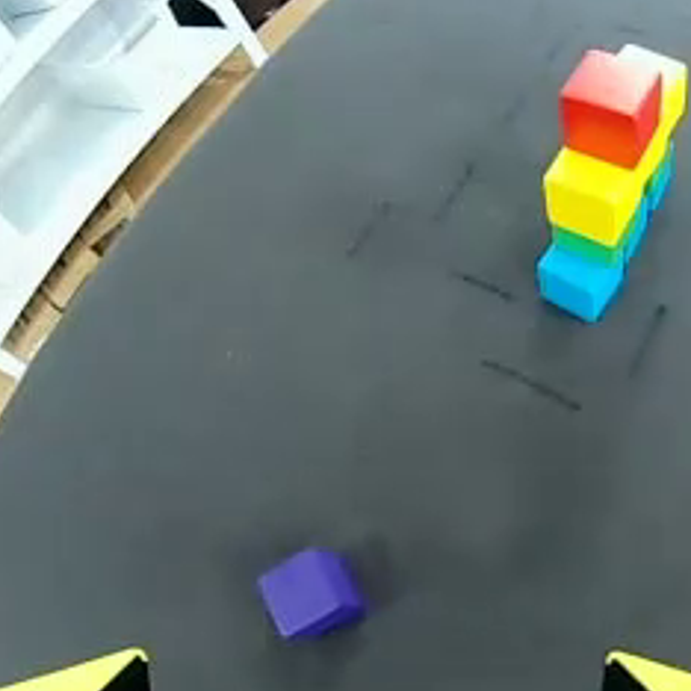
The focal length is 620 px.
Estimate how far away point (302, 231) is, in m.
0.355
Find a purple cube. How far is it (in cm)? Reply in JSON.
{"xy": [311, 592], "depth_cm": 25.5}
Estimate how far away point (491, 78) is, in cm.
35.1
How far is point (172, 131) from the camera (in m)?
1.602
